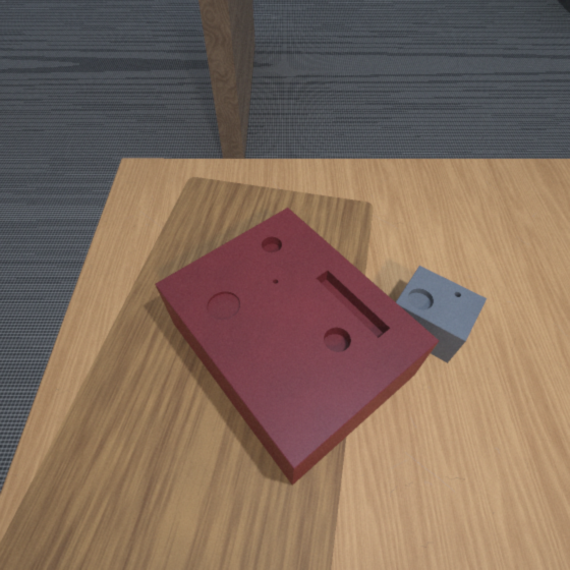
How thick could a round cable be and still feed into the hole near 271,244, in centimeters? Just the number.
1.7
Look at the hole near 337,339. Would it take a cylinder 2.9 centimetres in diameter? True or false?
false
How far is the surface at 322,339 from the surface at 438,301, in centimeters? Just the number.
11.2
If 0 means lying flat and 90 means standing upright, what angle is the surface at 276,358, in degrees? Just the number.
0
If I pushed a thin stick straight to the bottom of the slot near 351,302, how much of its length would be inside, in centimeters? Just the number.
1.3
